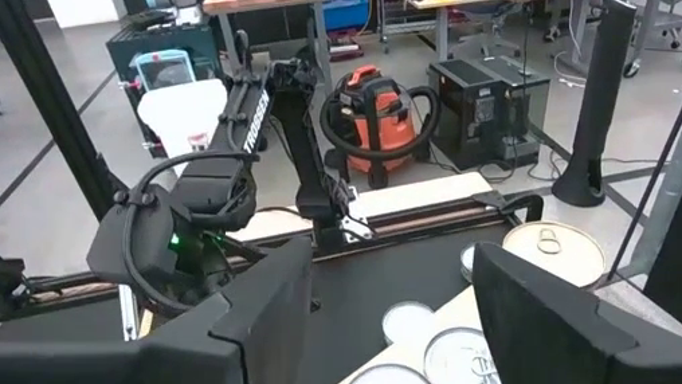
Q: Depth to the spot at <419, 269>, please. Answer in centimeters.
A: ~81.6 cm
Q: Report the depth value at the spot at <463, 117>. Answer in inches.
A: ~94.3 in
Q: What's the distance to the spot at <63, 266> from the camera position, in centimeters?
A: ~227.4 cm
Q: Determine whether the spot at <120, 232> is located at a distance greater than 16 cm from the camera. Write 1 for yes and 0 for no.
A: 1
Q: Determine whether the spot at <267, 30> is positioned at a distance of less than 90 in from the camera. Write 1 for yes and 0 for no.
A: 0
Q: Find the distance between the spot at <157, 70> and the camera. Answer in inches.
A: ~101.7 in
